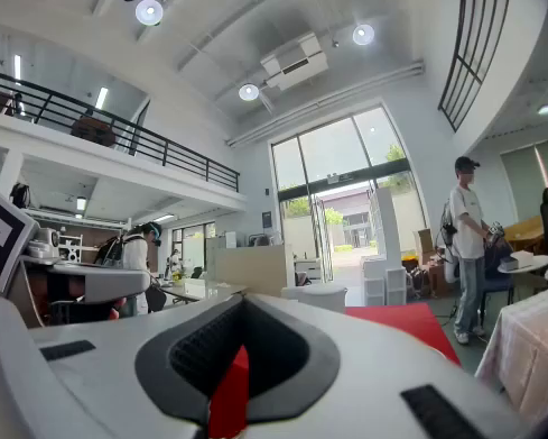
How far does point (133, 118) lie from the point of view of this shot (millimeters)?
2782 millimeters.

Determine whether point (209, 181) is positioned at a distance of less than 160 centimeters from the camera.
No.

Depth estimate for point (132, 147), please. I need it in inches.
94.6 inches.

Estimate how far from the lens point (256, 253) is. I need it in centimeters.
198.8 centimeters.

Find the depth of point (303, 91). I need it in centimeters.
392.5 centimeters.

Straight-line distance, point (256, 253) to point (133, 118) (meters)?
4.261 meters.

